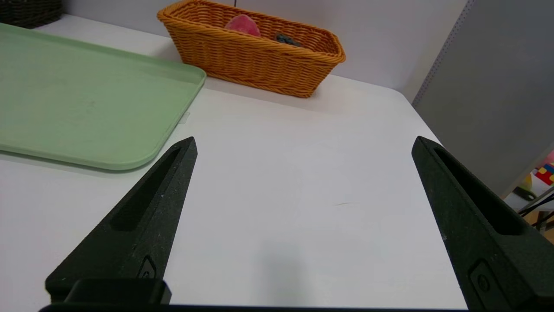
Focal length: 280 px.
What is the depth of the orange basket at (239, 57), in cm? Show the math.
Actual span ≈ 25.3 cm
Opposite edges: (167, 28), (332, 68)
Apparent span = sqrt((332 - 167)^2 + (68 - 28)^2) = 170 px
Distance = focal length * actual span / apparent span = 280 * 25.3 / 170 = 41.7 cm
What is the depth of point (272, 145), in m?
0.351
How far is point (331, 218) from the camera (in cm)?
27.3
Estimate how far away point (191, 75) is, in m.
0.452
